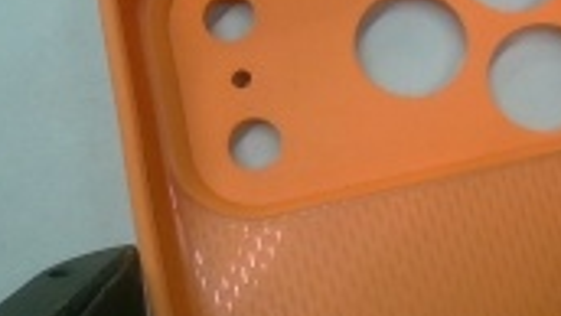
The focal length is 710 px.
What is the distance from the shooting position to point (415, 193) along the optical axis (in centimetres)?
9.0

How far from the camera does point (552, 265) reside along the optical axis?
0.085 metres

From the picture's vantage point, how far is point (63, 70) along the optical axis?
11.8cm

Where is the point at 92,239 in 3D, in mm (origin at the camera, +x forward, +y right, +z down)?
(109, -27, 12)

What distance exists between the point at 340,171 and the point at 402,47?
0.023m

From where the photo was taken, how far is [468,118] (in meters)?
0.093

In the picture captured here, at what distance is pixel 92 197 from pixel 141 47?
0.024 meters

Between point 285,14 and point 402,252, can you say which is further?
point 285,14

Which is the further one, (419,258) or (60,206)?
(60,206)

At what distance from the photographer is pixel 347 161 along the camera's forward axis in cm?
9.3

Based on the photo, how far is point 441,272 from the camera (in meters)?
0.087

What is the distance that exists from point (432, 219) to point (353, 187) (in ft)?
0.036

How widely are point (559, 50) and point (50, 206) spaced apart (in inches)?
3.16

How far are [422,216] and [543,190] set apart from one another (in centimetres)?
1.6

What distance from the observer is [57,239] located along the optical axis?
11.0cm

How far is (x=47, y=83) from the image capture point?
0.386ft

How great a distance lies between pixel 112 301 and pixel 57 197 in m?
0.036

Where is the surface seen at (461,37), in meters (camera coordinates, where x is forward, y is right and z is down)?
(0.107, 0.028, -0.018)

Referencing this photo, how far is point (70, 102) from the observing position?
116 mm

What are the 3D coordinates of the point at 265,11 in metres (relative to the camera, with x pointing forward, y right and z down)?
(0.111, -0.002, -0.022)

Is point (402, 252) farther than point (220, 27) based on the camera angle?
No
